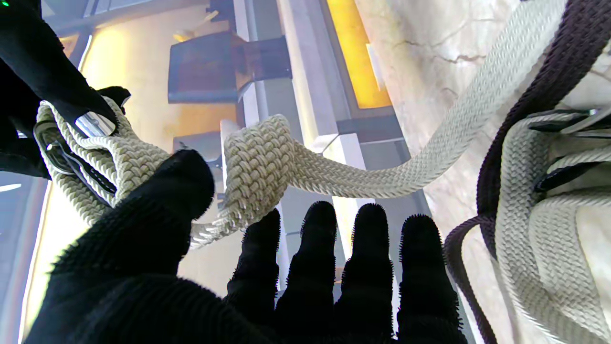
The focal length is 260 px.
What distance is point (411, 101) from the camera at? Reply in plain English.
From the viewpoint of this photo, point (411, 101) is 41.7 centimetres away.
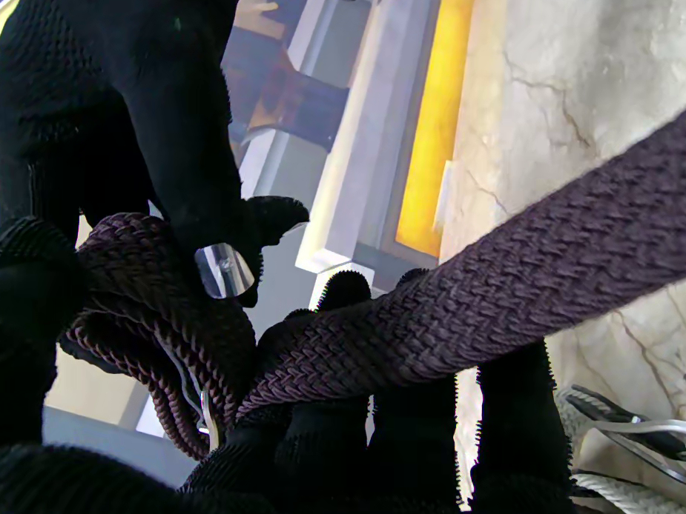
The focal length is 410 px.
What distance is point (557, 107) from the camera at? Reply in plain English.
From the viewpoint of this photo, point (557, 107) is 35.8 centimetres away.
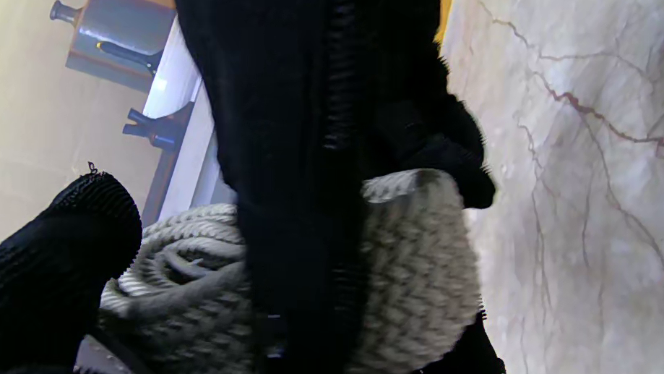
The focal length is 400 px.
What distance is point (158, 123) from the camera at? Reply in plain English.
From the viewpoint of this photo, point (158, 123) is 40.1 centimetres away.
